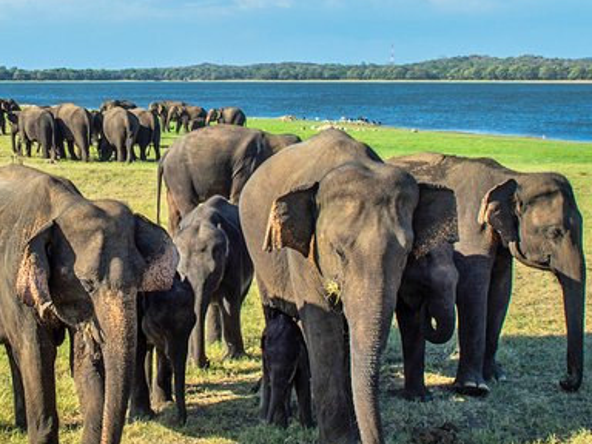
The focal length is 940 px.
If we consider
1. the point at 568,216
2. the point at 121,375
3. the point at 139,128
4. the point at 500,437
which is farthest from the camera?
the point at 139,128

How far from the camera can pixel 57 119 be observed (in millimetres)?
36270

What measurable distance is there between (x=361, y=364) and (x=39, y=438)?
8.37 feet

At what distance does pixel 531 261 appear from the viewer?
33.1ft

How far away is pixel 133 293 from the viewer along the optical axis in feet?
20.5

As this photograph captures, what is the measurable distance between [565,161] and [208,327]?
28971mm

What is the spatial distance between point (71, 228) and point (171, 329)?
1.93 m

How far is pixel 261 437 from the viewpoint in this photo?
8.00m

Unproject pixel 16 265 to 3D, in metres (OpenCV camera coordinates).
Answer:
(-2.07, 0.33, 6.84)

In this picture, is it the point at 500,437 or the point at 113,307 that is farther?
the point at 500,437

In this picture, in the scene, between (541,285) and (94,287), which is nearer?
(94,287)

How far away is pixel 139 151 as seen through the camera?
39585mm

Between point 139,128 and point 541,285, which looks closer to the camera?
point 541,285

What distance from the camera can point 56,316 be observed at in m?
6.69

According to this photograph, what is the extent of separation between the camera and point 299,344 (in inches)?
329

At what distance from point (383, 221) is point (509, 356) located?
5020 millimetres

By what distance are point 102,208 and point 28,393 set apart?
1603 millimetres

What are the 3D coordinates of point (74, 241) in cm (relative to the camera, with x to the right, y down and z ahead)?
(-152, 13, 637)

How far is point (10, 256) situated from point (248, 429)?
2653 millimetres

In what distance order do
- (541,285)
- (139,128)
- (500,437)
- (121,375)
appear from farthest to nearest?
(139,128), (541,285), (500,437), (121,375)

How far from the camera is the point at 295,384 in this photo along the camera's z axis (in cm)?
864

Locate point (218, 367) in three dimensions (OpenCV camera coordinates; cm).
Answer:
(-86, 160, 1034)

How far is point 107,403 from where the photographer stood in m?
6.15
